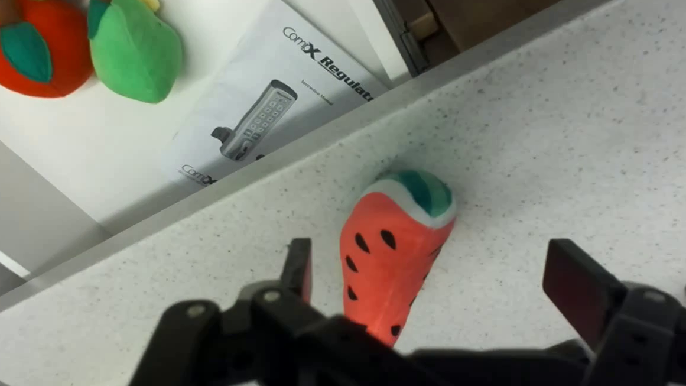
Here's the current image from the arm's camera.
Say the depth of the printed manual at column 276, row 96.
Around 38.7 cm

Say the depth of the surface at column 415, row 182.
Around 20.2 cm

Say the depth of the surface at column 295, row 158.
Around 24.5 cm

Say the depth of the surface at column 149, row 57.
Around 32.1 cm

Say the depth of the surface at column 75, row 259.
Around 31.5 cm

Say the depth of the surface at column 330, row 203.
Around 25.7 cm

